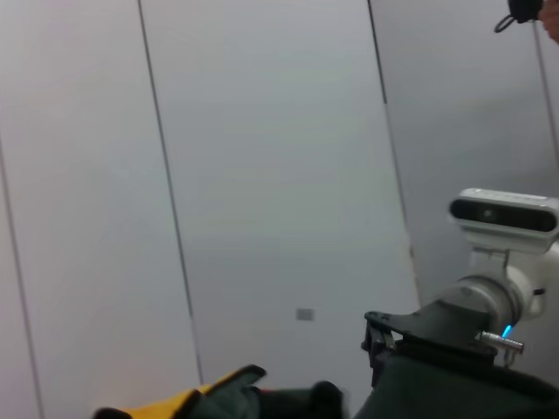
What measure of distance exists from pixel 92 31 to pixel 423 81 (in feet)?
2.418

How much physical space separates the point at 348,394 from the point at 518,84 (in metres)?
0.784

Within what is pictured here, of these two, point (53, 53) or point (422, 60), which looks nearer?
point (53, 53)

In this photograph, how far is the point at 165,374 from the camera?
0.830 metres

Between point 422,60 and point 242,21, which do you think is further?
point 422,60

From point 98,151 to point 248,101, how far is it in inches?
11.19

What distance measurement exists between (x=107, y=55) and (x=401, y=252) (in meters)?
0.565

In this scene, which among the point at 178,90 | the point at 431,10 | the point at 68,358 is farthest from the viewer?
the point at 431,10

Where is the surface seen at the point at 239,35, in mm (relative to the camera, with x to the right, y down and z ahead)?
(-67, -294, 927)

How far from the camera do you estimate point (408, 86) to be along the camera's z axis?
1227 millimetres

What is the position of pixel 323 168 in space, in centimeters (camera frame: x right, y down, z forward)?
(7.5, -7.0, 92.9)

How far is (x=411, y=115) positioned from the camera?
1.228 meters

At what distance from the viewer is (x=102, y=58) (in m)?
0.788

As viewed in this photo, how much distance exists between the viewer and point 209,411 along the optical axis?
25.10 inches

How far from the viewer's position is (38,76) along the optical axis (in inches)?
25.46

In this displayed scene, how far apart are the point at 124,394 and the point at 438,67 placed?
3.074 feet

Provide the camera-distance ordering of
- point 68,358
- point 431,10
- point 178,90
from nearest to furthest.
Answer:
point 68,358
point 178,90
point 431,10

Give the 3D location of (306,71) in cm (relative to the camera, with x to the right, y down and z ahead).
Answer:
(4.6, -23.4, 92.7)

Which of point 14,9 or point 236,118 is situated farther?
point 236,118

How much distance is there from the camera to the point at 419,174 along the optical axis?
123.1 centimetres

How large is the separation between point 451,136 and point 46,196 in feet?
2.947

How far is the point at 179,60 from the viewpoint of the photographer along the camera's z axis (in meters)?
0.922

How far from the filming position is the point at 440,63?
1.224 meters
